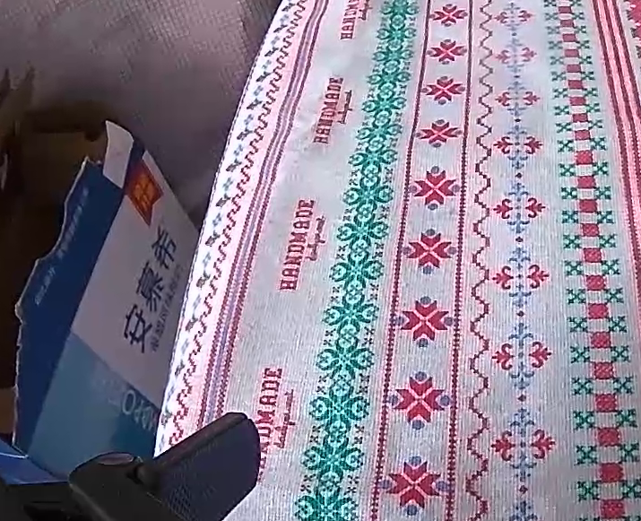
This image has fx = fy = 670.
Which of these is closer to the viewer: the point at (4, 284) or the point at (408, 367)?
Answer: The point at (408, 367).
Which is farther from the spot the photo was taken from, the point at (361, 190) or the point at (550, 303)?
Answer: The point at (361, 190).
How much distance separates the camera from the point at (171, 191)?
Answer: 55.3 cm.
Is the point at (480, 514) less than 22 cm away from where the picture was taken?
Answer: Yes.
How far away does the point at (520, 311) sit from the point where this was shot?
Answer: 21.2 cm.
Tell me the distance between the point at (171, 191) and the point at (4, 284).
Answer: 16.8 cm.
